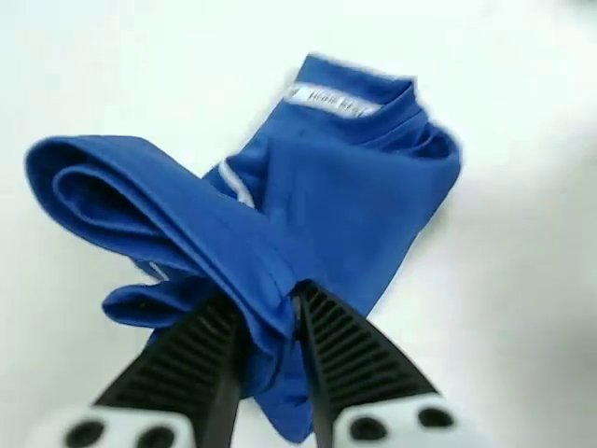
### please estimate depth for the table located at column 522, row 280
Roughly 238 mm.

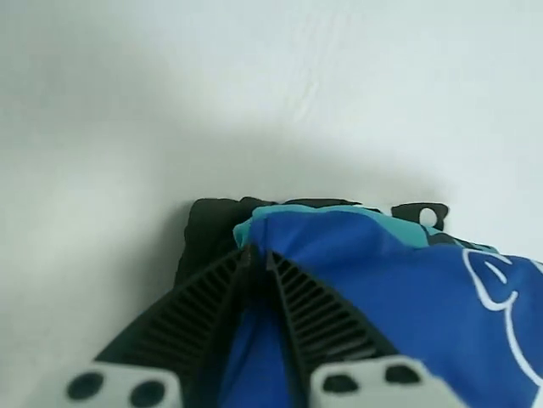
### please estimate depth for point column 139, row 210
Roughly 189 mm.

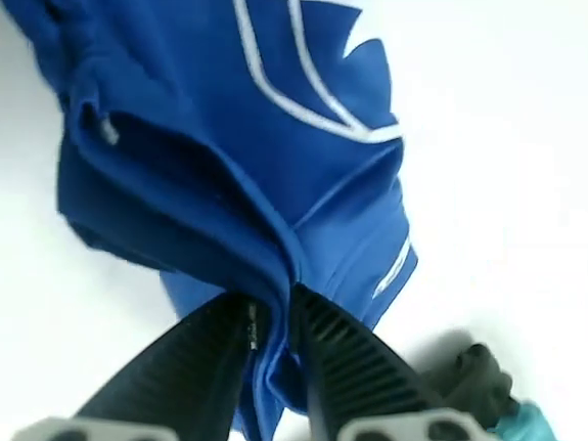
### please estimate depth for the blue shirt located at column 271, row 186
Roughly 171 mm.

